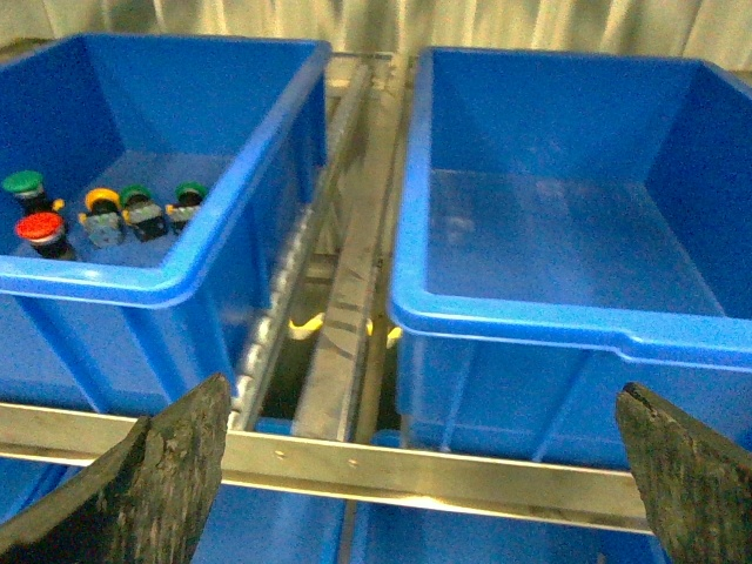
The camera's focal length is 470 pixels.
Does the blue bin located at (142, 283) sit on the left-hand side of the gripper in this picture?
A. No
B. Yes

B.

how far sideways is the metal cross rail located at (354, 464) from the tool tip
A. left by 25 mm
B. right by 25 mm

A.

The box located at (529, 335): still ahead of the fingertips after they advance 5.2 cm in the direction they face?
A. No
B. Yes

B.

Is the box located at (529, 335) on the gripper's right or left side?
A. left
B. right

B.

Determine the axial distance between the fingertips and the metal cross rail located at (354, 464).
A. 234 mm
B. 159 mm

B.

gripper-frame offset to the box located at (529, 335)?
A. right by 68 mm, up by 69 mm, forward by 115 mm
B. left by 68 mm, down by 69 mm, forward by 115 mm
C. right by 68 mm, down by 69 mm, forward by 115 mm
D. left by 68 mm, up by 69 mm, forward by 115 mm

C.

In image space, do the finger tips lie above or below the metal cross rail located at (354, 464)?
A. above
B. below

A.

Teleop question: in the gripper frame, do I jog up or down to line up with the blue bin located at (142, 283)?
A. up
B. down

B.

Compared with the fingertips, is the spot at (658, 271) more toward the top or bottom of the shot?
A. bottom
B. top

B.

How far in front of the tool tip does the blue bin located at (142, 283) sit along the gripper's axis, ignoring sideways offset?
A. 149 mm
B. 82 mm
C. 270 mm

A.

